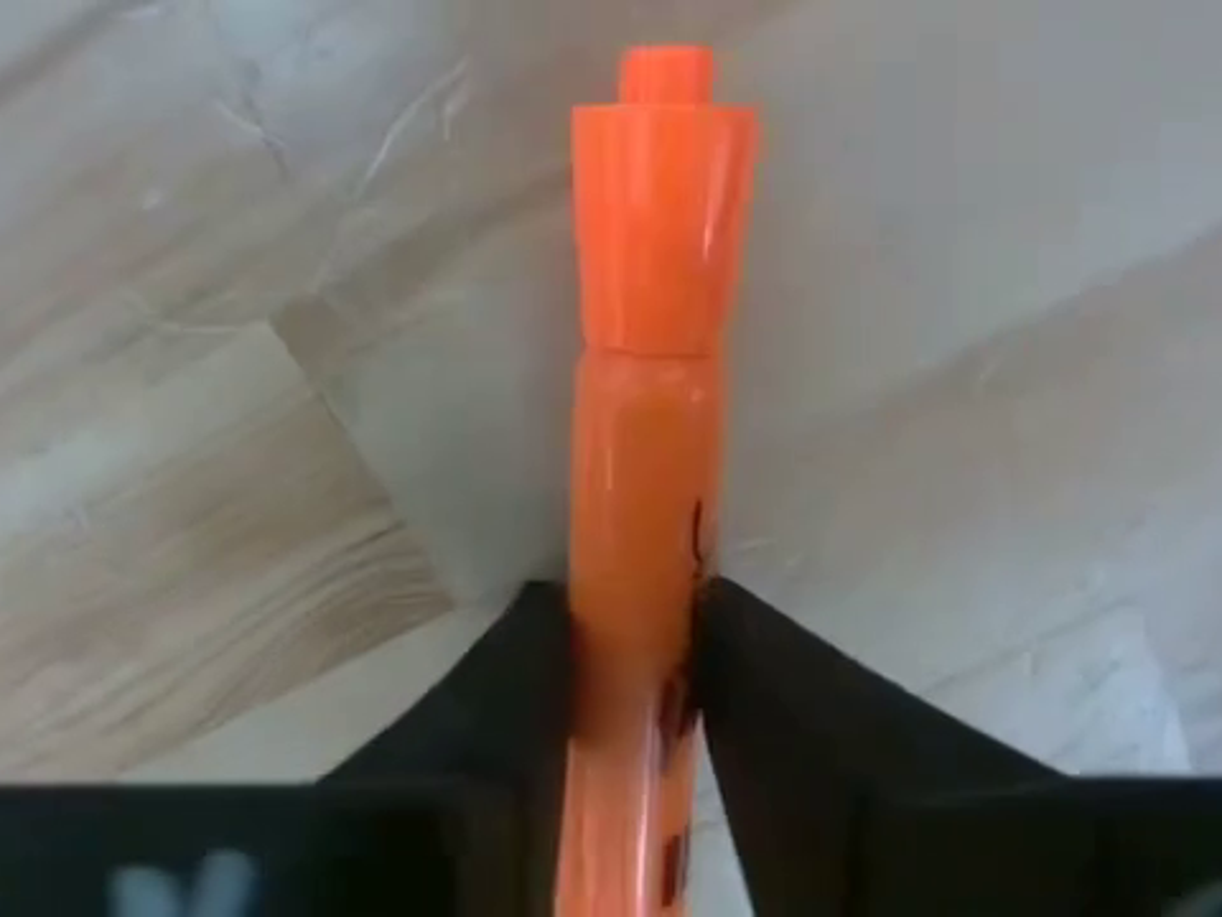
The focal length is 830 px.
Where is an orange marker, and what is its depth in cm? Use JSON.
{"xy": [632, 383], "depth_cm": 8.6}
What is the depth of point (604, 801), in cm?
9.9
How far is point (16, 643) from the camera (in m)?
0.103
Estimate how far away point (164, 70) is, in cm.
8.3
